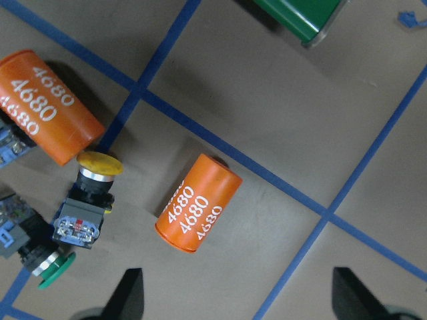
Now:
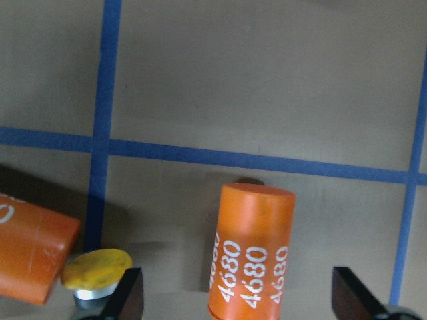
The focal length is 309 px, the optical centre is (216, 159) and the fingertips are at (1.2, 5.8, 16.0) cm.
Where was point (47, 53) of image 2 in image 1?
[135, 16]
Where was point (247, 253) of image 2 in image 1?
[196, 198]
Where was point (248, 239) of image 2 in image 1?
[201, 191]
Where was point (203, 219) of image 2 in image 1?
[178, 170]
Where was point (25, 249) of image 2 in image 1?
[71, 128]
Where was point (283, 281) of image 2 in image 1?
[209, 227]
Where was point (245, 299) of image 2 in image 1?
[182, 225]
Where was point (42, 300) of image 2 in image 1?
[63, 162]
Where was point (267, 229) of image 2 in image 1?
[215, 190]
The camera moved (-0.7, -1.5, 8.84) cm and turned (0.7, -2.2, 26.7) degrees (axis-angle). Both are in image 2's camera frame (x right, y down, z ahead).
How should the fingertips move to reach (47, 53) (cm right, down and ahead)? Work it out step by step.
Same point in image 1: (135, 16)
Lens distortion: small
Without the rotation = (135, 16) rotated by (-0.7, 2.2, -26.7) degrees = (94, 70)
Shift in x = 94 - 47 = 47 px
Pixels from centre = 94 - 216 = -122 px
Depth = (focal length * move right - pixels from centre * move ahead) / shift = (309 * (-0.7) - (-122) * 8.84) / 47 = (-216.3 - (-1078.48)) / 47 = 862.18 / 47 = 18.3 cm
Right of the camera = (x - centre x) * depth / focal length = (47 - 216) * 18.3 / 309 = -10.0 cm
Down from the camera = (y - centre y) * depth / focal length = (53 - 159) * 18.3 / 309 = -6.3 cm
Offset = (right, down, depth) - fingertips = (-10.0, -6.3, 18.3) - (1.2, 5.8, 16.0) = (-11.2, -12.1, 2.3) cm
Between the fingers? no
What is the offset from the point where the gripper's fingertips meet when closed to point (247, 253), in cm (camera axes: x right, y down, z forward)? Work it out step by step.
Same point in image 1: (196, 198)
Lens distortion: small
Without the rotation = (196, 198) rotated by (-0.7, 2.2, -26.7) degrees = (228, 204)
Shift in y = 204 - 253 = -49 px
Pixels from centre = 204 - 159 = 45 px
Depth = (focal length * move down - pixels from centre * move ahead) / shift = (309 * (-1.5) - 45 * 8.84) / (-49) = (-463.5 - 397.8) / (-49) = -861.3 / (-49) = 17.6 cm
Right of the camera = (x - centre x) * depth / focal length = (247 - 216) * 17.6 / 309 = 1.8 cm
Down from the camera = (y - centre y) * depth / focal length = (253 - 159) * 17.6 / 309 = 5.4 cm
Offset = (right, down, depth) - fingertips = (1.8, 5.4, 17.6) - (1.2, 5.8, 16.0) = (0.6, -0.4, 1.6) cm
Between the fingers? no
